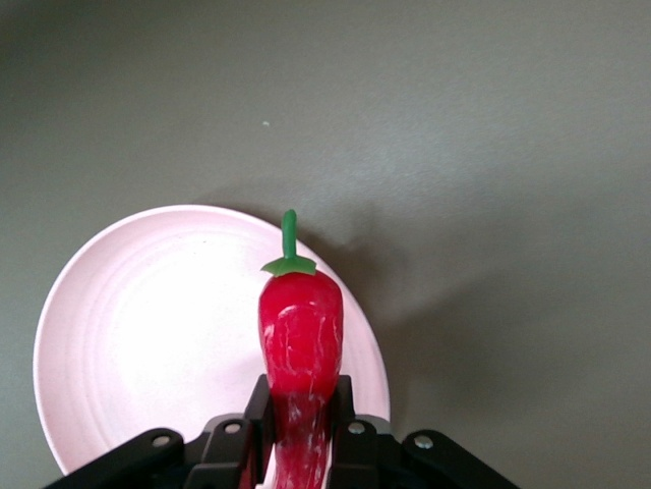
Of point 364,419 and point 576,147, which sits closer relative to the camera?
point 364,419

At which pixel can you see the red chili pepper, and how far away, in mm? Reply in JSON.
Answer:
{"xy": [300, 336], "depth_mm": 132}

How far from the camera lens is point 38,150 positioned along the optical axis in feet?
0.779

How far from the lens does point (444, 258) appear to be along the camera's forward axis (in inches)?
7.85

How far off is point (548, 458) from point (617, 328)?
0.074 m

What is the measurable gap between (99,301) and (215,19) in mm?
171

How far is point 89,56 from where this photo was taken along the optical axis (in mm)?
226

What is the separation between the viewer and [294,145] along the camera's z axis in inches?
8.19

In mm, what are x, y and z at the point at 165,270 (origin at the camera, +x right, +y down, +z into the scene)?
(-92, 12, 221)

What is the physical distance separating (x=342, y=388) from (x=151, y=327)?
0.135 metres

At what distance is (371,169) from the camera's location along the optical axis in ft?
0.663

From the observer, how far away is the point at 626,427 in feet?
0.625

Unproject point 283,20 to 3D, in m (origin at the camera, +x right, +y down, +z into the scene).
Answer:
(-0.024, -0.119, 0.204)

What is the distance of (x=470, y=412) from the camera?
0.204 m

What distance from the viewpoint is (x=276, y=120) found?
0.685ft

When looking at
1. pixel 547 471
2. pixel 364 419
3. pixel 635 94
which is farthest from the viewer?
pixel 547 471

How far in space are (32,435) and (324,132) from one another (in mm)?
271

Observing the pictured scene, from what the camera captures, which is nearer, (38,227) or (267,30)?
(267,30)
